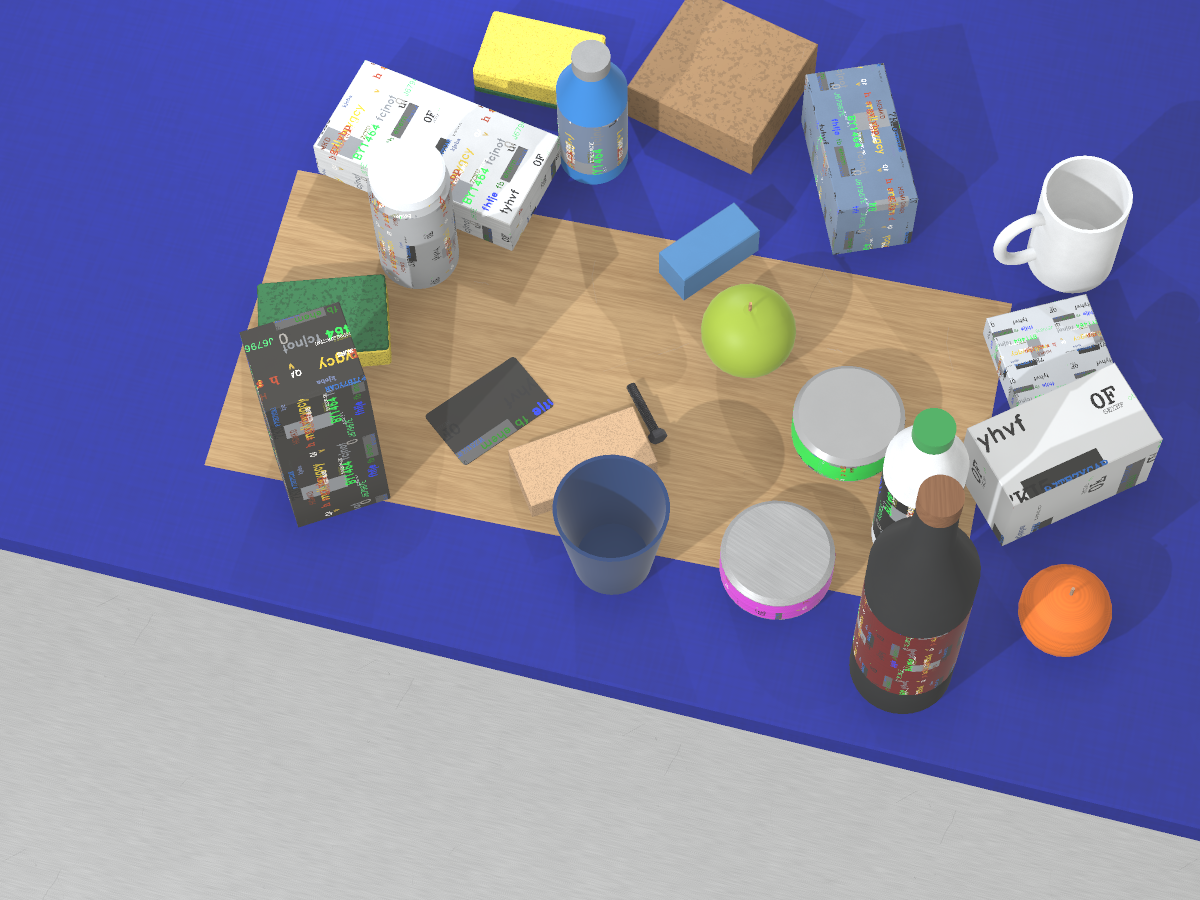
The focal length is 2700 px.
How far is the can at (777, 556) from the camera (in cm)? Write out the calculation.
True size ≈ 8.9 cm
Edges: (777, 501), (777, 619)
Size in the image = 619 - 501 = 118 px
Distance = focal length * true size / size in the image = 2700 * 8.9 / 118 = 203.6 cm
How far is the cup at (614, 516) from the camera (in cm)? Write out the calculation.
True size ≈ 9.8 cm
Edges: (589, 459), (642, 580)
Size in the image = sqrt((642 - 589)^2 + (580 - 459)^2) = 132 px
Distance = focal length * true size / size in the image = 2700 * 9.8 / 132 = 200.5 cm
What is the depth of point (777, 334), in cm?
204.3
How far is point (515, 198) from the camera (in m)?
2.117
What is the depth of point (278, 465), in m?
2.044
